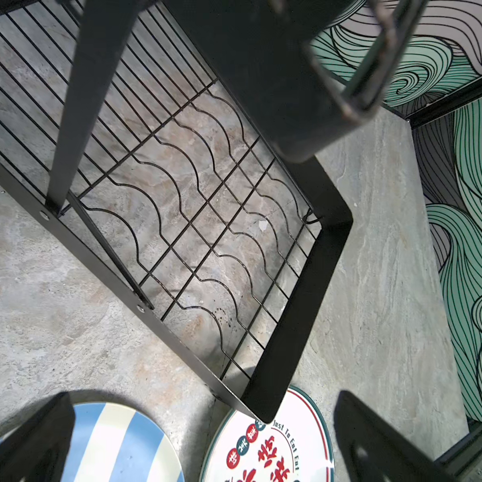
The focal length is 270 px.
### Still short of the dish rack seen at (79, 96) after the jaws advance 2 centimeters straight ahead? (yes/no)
yes

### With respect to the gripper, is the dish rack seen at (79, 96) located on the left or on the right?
left

